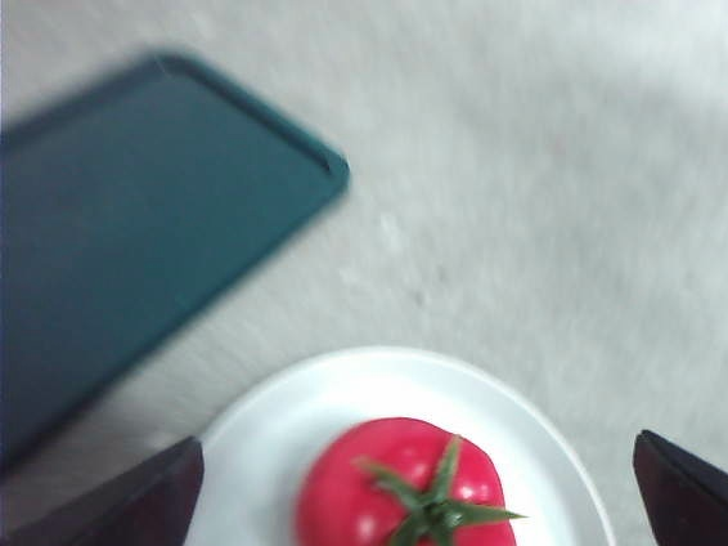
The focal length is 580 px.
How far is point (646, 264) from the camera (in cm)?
38.4
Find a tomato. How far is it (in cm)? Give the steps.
Pixel: (399, 541)
Edges: (296, 517), (512, 517)
Apparent size = 512 - 296 = 216 px
Real size ≈ 7.5 cm
Depth = focal length · real size / apparent size = 580 · 7.5 / 216 = 20.1 cm
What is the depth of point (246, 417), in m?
0.257
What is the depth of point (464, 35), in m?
0.493
